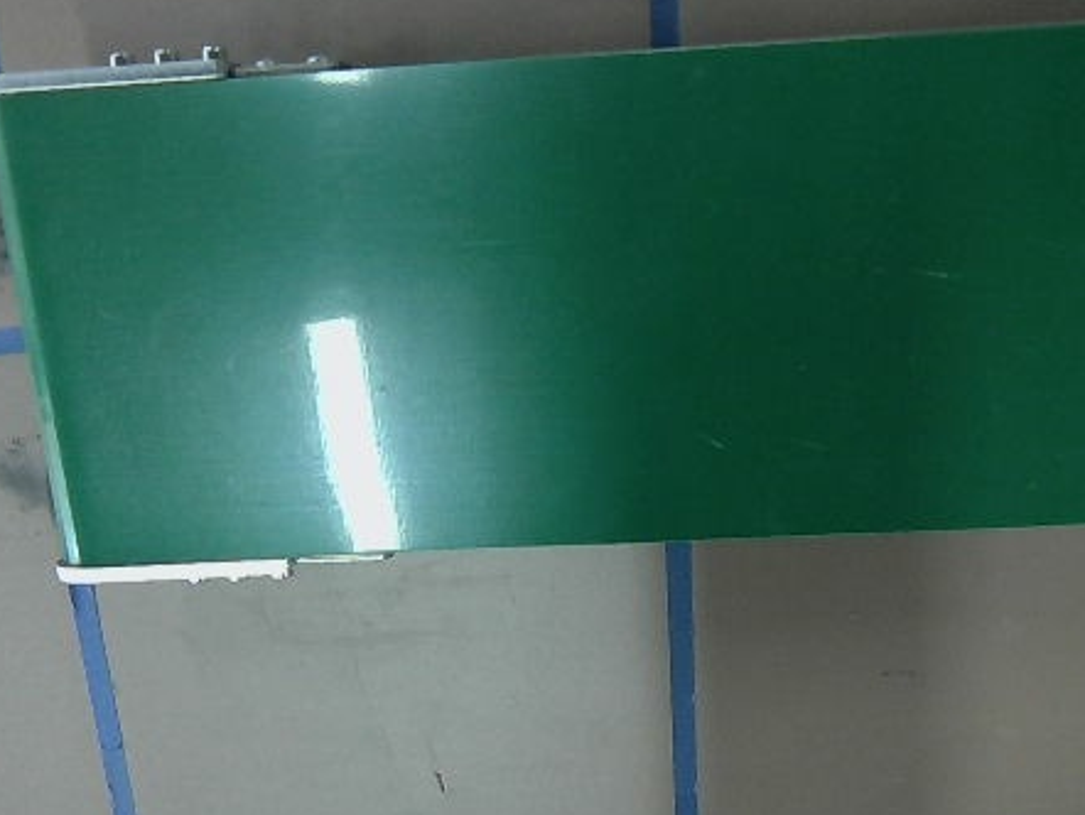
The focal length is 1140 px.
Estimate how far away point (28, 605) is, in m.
0.47
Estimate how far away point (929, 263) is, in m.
0.35
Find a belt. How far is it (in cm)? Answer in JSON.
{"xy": [752, 288], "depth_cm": 35.3}
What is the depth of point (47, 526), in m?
0.46
